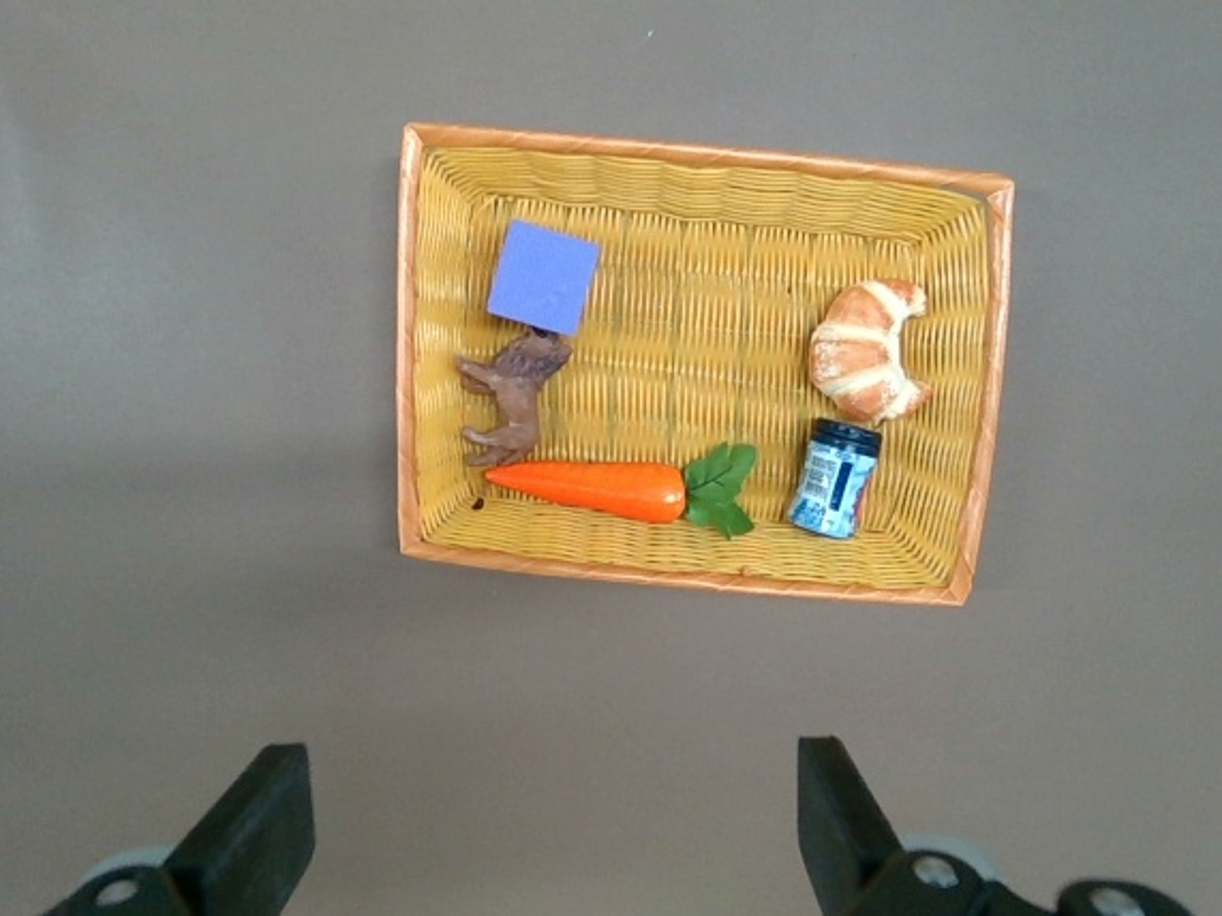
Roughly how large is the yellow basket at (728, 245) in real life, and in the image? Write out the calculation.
Physical size ≈ 39.2 cm
Edge pixels: (399, 342), (998, 392)
Size in the image = √((998 - 399)² + (392 - 342)²) = 601 px
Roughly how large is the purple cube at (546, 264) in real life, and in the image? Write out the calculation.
Physical size ≈ 6.1 cm
Edge pixels: (529, 323), (557, 231)
Size in the image = √((557 - 529)² + (323 - 231)²) = 96 px
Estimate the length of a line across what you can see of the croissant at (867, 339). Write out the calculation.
Physical size ≈ 9.5 cm
Edge pixels: (865, 283), (871, 422)
Size in the image = √((871 - 865)² + (422 - 283)²) = 139 px
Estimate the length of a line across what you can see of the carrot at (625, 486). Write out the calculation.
Physical size ≈ 17.8 cm
Edge pixels: (490, 482), (738, 490)
Size in the image = √((738 - 490)² + (490 - 482)²) = 248 px
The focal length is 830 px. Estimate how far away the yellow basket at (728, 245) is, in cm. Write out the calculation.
Depth = focal length · physical size / size in the image = 830 · 39.2 / 601 = 54.1 cm
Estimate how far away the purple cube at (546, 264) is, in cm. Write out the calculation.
Depth = focal length · physical size / size in the image = 830 · 6.1 / 96 = 52.7 cm
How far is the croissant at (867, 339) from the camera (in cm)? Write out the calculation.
Depth = focal length · physical size / size in the image = 830 · 9.5 / 139 = 56.7 cm
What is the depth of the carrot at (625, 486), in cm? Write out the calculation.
Depth = focal length · physical size / size in the image = 830 · 17.8 / 248 = 59.6 cm
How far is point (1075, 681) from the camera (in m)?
0.631
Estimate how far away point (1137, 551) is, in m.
0.617
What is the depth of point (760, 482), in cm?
61.2
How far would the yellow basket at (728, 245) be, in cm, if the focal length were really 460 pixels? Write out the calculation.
Depth = focal length · physical size / size in the image = 460 · 39.2 / 601 = 30.0 cm
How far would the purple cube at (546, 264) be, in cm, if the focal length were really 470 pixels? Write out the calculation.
Depth = focal length · physical size / size in the image = 470 · 6.1 / 96 = 29.9 cm
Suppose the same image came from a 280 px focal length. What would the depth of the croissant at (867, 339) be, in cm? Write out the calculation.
Depth = focal length · physical size / size in the image = 280 · 9.5 / 139 = 19.1 cm
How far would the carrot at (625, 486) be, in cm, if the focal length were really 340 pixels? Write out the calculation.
Depth = focal length · physical size / size in the image = 340 · 17.8 / 248 = 24.4 cm
